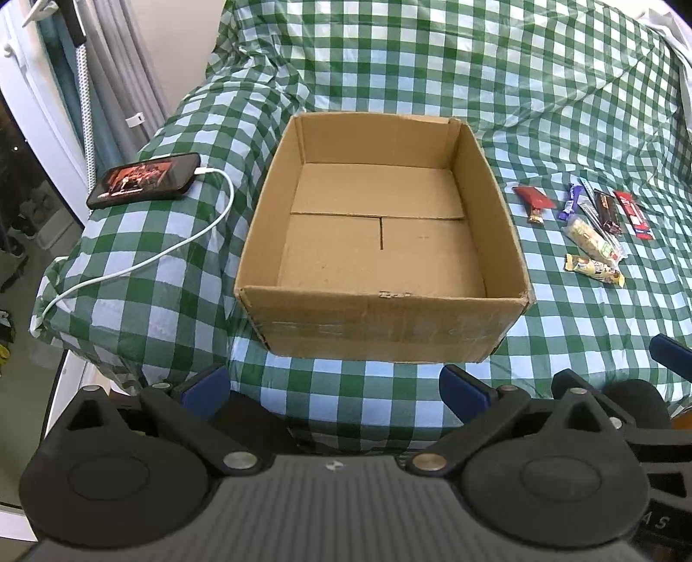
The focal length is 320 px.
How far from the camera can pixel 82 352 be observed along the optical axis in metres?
0.263

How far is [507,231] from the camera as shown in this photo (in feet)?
1.024

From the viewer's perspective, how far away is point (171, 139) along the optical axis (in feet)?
1.297

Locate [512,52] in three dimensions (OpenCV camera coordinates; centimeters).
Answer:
(38.2, -51.3, 47.5)

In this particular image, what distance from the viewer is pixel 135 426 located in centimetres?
8.0

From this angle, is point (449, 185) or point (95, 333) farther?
point (449, 185)

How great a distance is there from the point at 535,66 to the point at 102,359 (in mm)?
915

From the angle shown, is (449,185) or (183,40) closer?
(449,185)

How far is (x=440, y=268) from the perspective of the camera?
0.406 m

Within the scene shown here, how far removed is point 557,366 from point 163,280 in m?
0.472

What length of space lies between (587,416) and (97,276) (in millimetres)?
375

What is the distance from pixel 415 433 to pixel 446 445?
0.993ft

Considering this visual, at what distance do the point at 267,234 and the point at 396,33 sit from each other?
1.736 feet

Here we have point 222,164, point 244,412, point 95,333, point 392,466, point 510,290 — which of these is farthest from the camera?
point 222,164

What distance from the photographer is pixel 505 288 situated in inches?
12.28

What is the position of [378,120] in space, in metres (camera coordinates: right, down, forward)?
(0.066, -0.266, 0.458)

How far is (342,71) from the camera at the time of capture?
1.889 ft

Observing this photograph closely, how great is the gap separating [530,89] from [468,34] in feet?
0.594

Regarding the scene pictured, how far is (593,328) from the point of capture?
352mm

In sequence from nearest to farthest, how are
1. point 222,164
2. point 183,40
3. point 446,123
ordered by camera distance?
point 222,164 < point 446,123 < point 183,40

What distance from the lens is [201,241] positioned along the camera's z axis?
1.124 feet

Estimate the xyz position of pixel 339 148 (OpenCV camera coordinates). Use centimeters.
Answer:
(0.4, -23.7, 50.8)

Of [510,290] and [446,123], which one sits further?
[446,123]
